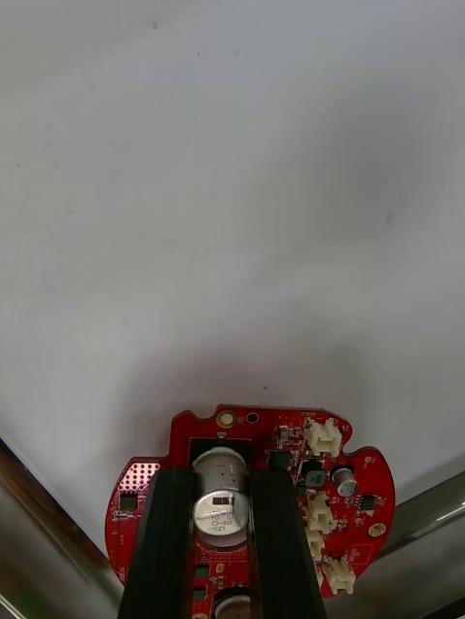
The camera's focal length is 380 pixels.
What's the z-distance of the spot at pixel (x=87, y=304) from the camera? About 11.2 cm from the camera.
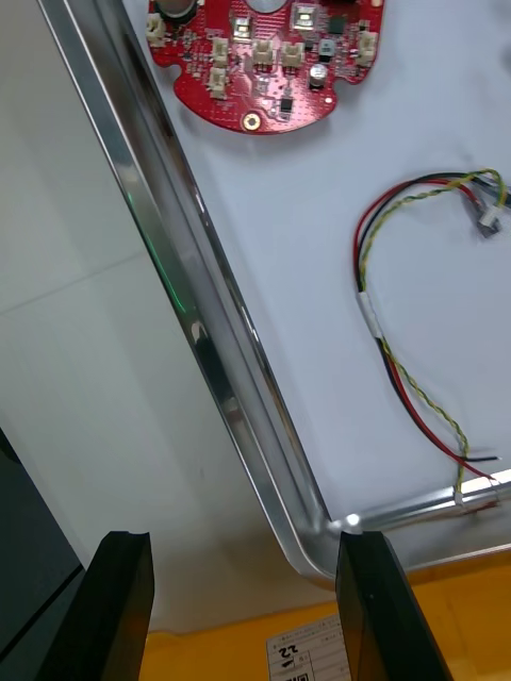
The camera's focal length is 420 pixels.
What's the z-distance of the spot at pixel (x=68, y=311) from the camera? About 21.7 cm from the camera.
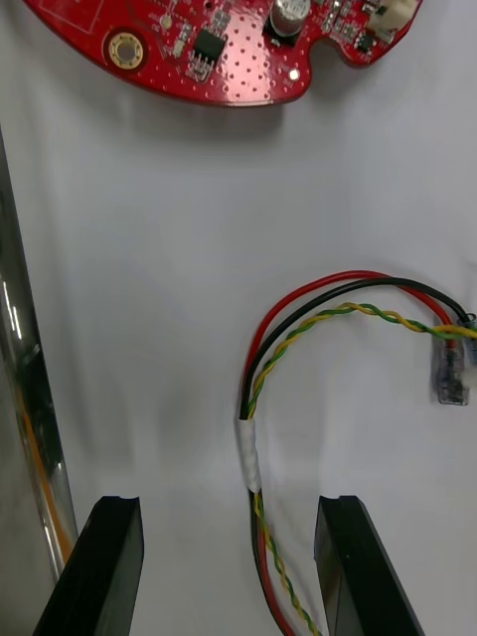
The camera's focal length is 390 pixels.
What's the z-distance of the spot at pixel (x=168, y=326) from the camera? About 10.2 cm from the camera.
